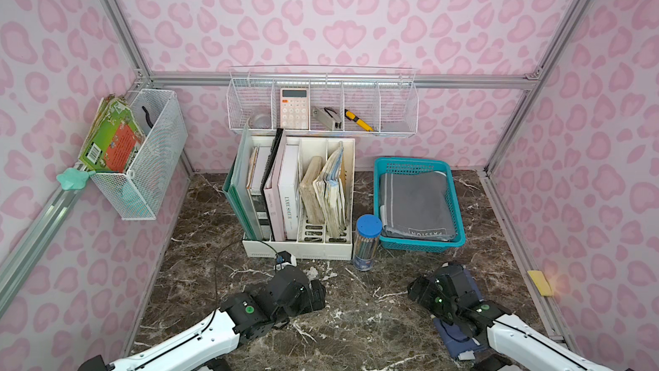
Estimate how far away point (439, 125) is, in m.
1.122
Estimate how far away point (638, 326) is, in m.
0.703
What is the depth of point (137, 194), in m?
0.743
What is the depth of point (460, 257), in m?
0.992
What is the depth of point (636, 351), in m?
0.703
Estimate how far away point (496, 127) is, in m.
1.129
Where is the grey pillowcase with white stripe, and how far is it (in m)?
(413, 205), 1.012 m
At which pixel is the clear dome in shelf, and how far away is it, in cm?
(263, 121), 99.9 cm
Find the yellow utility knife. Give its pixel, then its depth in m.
(359, 121), 0.999 m
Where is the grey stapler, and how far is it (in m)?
(326, 115), 1.011 m
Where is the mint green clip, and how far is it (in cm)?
(70, 180), 63.1 cm
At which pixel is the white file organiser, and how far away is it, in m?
(304, 186), 0.926 m
